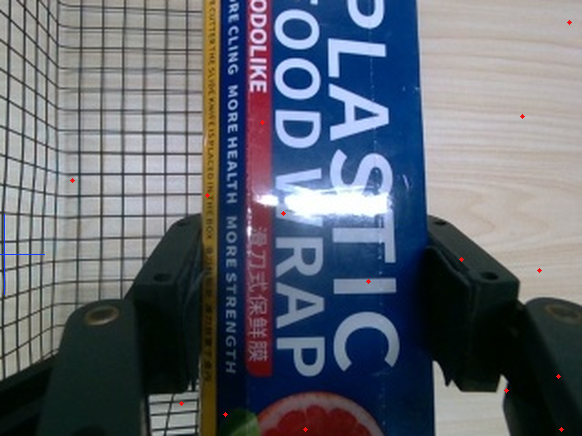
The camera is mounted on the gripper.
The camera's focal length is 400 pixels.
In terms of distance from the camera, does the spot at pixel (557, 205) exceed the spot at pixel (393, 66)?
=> Yep
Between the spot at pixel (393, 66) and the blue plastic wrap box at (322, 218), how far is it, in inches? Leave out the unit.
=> 1.5
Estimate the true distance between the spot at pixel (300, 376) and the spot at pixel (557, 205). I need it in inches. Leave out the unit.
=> 11.3
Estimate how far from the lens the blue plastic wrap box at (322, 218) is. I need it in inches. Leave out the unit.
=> 3.2
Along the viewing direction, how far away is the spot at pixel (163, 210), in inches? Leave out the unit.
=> 9.6
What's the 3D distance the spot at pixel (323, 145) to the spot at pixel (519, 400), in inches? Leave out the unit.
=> 2.3
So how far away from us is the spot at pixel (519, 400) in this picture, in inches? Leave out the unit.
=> 2.7
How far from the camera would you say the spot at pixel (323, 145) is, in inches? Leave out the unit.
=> 3.3
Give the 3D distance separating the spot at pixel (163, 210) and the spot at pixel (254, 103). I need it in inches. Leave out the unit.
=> 7.0
